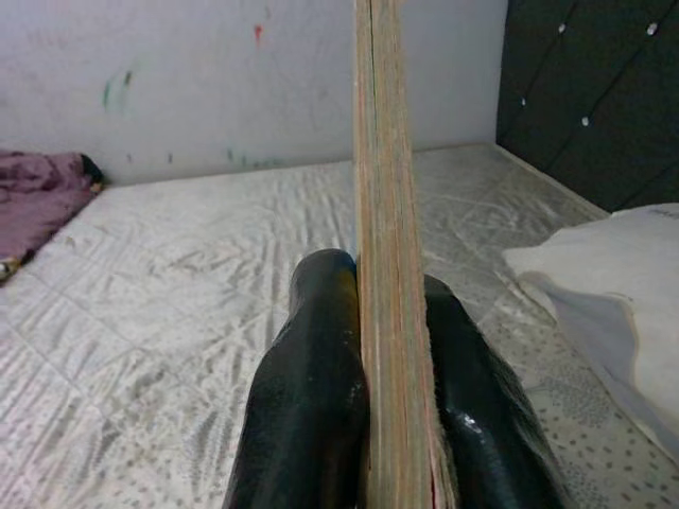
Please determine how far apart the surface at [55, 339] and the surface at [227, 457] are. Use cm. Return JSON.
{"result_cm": 40.5}

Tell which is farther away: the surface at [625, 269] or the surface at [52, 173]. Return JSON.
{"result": "surface at [52, 173]"}

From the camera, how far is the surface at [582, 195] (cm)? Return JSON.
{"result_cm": 97.1}

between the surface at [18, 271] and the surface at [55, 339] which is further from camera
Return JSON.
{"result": "surface at [18, 271]"}

